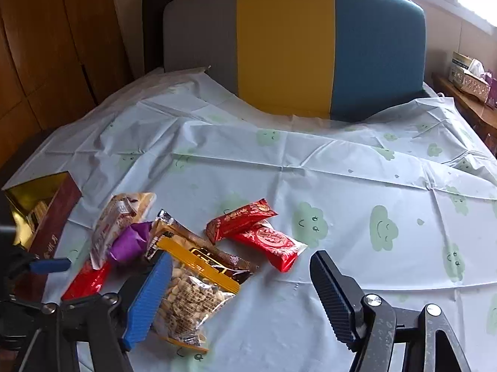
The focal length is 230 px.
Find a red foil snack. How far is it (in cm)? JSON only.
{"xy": [234, 223], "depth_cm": 24.8}
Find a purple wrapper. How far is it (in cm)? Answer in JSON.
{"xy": [129, 246], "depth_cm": 20.9}
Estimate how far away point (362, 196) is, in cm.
28.4
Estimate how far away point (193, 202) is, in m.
0.300
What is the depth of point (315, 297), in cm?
20.3
